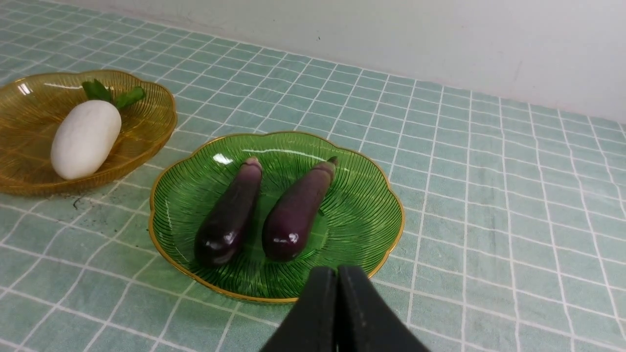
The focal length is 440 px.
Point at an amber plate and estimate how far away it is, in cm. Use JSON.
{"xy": [40, 98], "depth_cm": 58.4}
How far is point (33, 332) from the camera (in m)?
0.35
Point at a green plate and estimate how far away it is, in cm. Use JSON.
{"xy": [359, 220], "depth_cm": 48.8}
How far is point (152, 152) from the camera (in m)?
0.50
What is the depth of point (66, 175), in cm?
47.1
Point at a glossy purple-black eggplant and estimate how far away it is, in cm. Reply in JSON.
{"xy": [220, 236], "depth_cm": 40.6}
